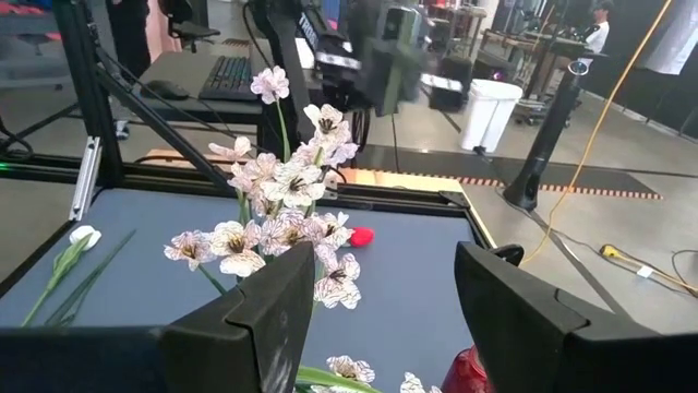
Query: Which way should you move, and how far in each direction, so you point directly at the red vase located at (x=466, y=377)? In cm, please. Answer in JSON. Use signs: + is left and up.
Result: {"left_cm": -9.8, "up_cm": -22.2}
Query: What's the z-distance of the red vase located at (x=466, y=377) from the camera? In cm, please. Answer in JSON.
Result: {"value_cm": 33.7}
